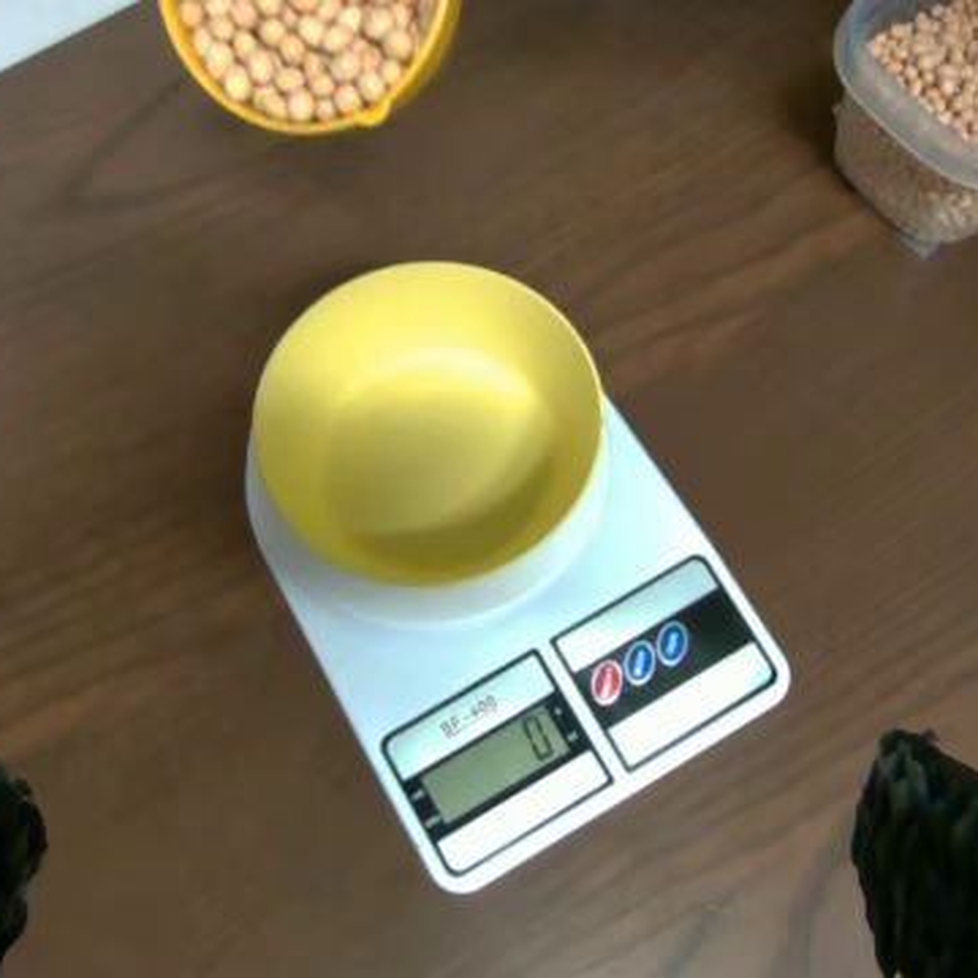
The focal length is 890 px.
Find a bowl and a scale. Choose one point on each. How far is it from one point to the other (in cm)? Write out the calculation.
Bowl: at (427, 422), depth ≈ 33.9 cm
Scale: at (658, 588), depth ≈ 33.6 cm
Gap across the image ≈ 10.8 cm
Depth gap = 33.9 - 33.6 = 0.3 cm
Straight-line distance = √(gap across the image² + depth gap²) = √(10.8² + 0.3²) = 10.8 cm
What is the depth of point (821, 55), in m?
0.447
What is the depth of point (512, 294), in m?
0.315
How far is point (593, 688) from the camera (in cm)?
32.7
